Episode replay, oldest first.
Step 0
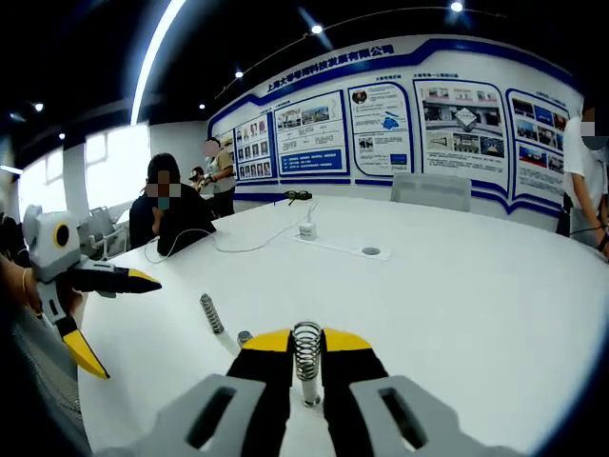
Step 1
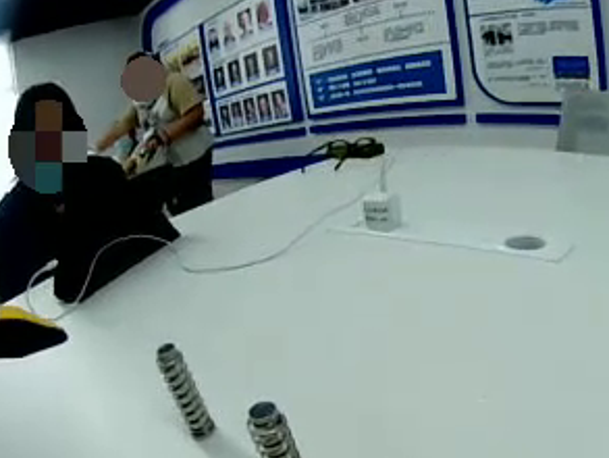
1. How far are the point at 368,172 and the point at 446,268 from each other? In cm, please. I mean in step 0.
Estimated: 198.2 cm.
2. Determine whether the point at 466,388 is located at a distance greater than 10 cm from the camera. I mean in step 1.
yep
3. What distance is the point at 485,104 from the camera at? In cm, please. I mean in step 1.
Looks like 208.7 cm.
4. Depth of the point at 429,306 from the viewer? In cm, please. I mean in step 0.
Depth: 23.3 cm.
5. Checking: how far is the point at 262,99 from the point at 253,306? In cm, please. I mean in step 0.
About 342.3 cm apart.
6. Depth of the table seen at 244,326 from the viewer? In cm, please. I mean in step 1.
35.2 cm or so.
